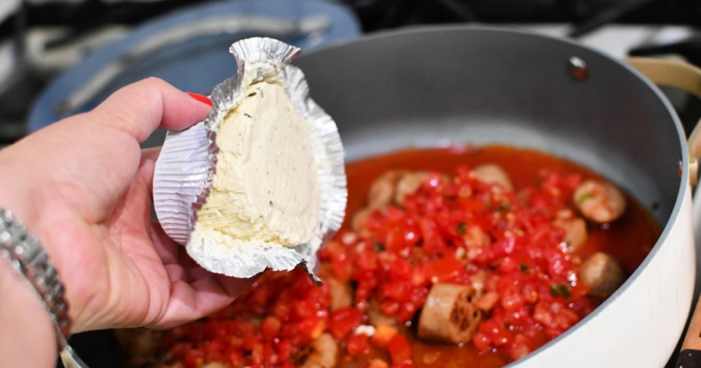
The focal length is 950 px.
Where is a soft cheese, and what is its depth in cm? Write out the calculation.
Location: (261, 174)
Endpoints: (252, 242), (274, 83)
Span in pixels = sqrt((274 - 252)**2 + (242 - 83)**2) = 161 px
Physical span ~ 7.0 cm
Depth = focal length * physical span / span in pixels = 950 * 7.0 / 161 = 41.3 cm
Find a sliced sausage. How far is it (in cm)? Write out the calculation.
Location: (449, 314)
Endpoints: (426, 338), (474, 288)
Span in pixels = sqrt((474 - 426)**2 + (338 - 288)**2) = 69 px
Physical span ~ 3.3 cm
Depth = focal length * physical span / span in pixels = 950 * 3.3 / 69 = 45.4 cm
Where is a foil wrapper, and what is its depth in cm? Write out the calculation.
Location: (200, 166)
Endpoints: (219, 271), (282, 42)
Span in pixels = sqrt((282 - 219)**2 + (271 - 42)**2) = 238 px
Physical span ~ 10.2 cm
Depth = focal length * physical span / span in pixels = 950 * 10.2 / 238 = 40.7 cm
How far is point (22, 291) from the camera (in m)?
0.335
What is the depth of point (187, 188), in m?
0.395
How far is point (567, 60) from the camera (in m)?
0.535
